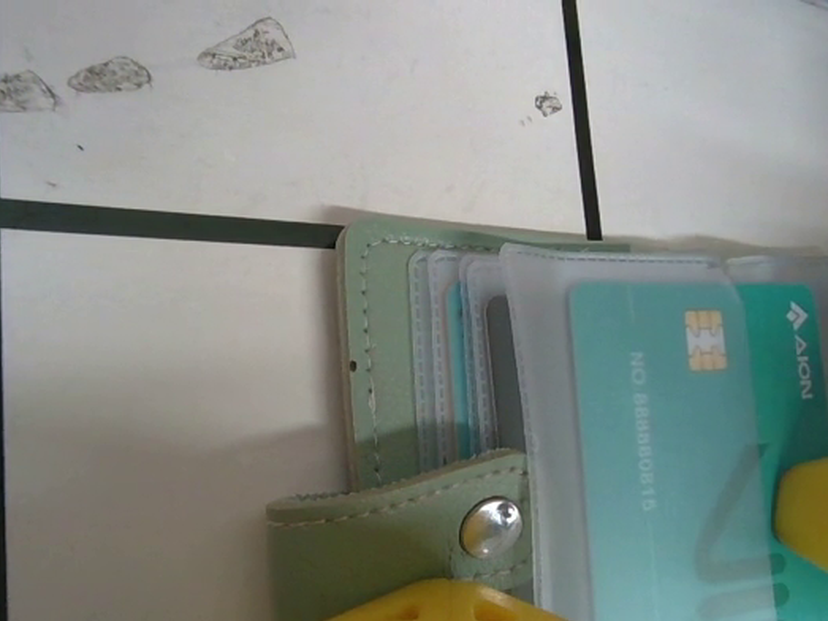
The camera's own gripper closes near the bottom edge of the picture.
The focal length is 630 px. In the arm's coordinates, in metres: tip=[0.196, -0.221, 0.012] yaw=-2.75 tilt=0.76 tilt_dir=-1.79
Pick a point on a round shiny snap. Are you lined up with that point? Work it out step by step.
Round shiny snap: pixel (489, 525)
Where the gripper would land if it went straight down: (428, 604)
Error right in the picture ≈ 0.003 m
Error up in the picture ≈ 0.014 m
Picture right, in the arm's axes = (cos(yaw), sin(yaw)) = (cos(-2.75), sin(-2.75)) = (-0.924, -0.382)
Picture up, in the arm's axes = (-sin(yaw), cos(yaw)) = (0.382, -0.924)
Move = error right * picture right + error up * picture up = 0.003 * (-0.924, -0.382) + 0.014 * (0.382, -0.924) = (0.003, -0.014) m
Goal = tip + move = (0.196, -0.221) + (0.003, -0.014) = (0.199, -0.235) m
Distance to move = sqrt(0.003^2 + (-0.014)^2) = 0.014 m
Lined up (within 0.02 m)? 0.014 < 0.02, so yes
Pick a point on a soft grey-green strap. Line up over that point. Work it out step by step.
Soft grey-green strap: pixel (393, 521)
Where the gripper would land if it went straight down: (428, 604)
Error right in the picture ≈ -0.011 m
Error up in the picture ≈ 0.014 m
Picture right, in the arm's axes = (cos(yaw), sin(yaw)) = (cos(-2.75), sin(-2.75)) = (-0.924, -0.382)
Picture up, in the arm's axes = (-sin(yaw), cos(yaw)) = (0.382, -0.924)
Move = error right * picture right + error up * picture up = -0.011 * (-0.924, -0.382) + 0.014 * (0.382, -0.924) = (0.016, -0.009) m
Goal = tip + move = (0.196, -0.221) + (0.016, -0.009) = (0.212, -0.230) m
Distance to move = sqrt(0.016^2 + (-0.009)^2) = 0.018 m
Lined up to begin with (within 0.02 m)? 0.018 < 0.02, so yes
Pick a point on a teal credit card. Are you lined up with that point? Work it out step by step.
Teal credit card: pixel (679, 461)
Where the gripper would land if it went straight down: (428, 604)
Error right in the picture ≈ 0.042 m
Error up in the picture ≈ 0.023 m
Picture right, in the arm's axes = (cos(yaw), sin(yaw)) = (cos(-2.75), sin(-2.75)) = (-0.924, -0.382)
Picture up, in the arm's axes = (-sin(yaw), cos(yaw)) = (0.382, -0.924)
Move = error right * picture right + error up * picture up = 0.042 * (-0.924, -0.382) + 0.023 * (0.382, -0.924) = (-0.030, -0.037) m
Goal = tip + move = (0.196, -0.221) + (-0.030, -0.037) = (0.166, -0.258) m
Distance to move = sqrt((-0.030)^2 + (-0.037)^2) = 0.048 m
Lined up (within 0.02 m)? 0.048 >= 0.02, so no
